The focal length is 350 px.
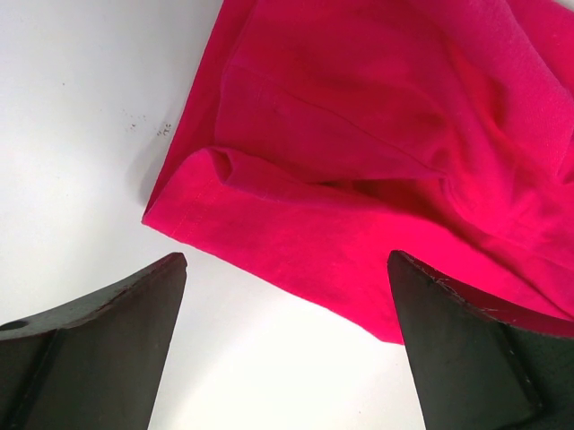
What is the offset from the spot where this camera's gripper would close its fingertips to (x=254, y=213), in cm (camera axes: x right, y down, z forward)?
(-1.6, -2.0, 2.9)

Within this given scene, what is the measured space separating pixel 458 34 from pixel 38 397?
14.7cm

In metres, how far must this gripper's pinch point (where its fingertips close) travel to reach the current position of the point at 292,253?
0.045

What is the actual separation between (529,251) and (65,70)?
10.12 inches

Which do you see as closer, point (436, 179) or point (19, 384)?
point (19, 384)

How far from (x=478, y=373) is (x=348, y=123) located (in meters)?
0.103

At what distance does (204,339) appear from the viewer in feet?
0.790

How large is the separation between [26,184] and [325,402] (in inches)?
10.60

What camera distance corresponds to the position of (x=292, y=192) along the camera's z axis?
15.5 centimetres

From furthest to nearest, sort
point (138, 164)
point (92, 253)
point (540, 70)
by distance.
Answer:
point (92, 253)
point (138, 164)
point (540, 70)

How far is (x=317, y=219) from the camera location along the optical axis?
7.22 inches

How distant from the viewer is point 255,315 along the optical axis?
0.231 meters

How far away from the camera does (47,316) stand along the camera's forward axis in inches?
3.22

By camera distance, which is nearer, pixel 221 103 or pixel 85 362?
pixel 85 362

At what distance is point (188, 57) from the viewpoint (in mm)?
144

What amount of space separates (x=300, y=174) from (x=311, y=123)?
0.077 feet

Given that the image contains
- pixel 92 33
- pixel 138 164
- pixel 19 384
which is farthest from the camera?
pixel 138 164

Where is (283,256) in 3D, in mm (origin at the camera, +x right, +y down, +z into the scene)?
(-3, 22, 196)

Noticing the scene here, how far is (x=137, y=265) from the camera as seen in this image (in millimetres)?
201

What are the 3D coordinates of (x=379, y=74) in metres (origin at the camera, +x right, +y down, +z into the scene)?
(0.035, -0.056, 0.137)

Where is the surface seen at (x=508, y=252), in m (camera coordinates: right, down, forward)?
(0.130, 0.021, 0.208)

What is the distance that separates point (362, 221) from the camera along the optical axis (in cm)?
18.5

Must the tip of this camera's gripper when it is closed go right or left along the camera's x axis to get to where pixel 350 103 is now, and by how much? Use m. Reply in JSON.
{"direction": "right", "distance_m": 0.027}

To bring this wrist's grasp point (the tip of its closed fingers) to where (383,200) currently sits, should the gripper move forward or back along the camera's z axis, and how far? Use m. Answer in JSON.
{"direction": "forward", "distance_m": 0.028}

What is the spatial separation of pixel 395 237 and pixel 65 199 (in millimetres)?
173

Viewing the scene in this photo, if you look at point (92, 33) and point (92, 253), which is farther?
point (92, 253)

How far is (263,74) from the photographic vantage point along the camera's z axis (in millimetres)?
139
